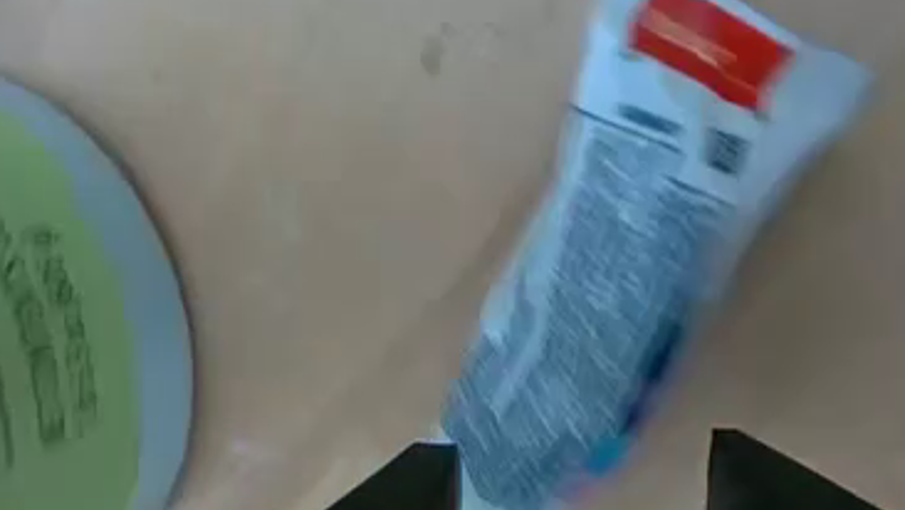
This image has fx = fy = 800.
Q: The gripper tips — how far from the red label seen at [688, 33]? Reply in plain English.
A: Right now, the red label seen at [688, 33] is 5.6 centimetres from the gripper tips.
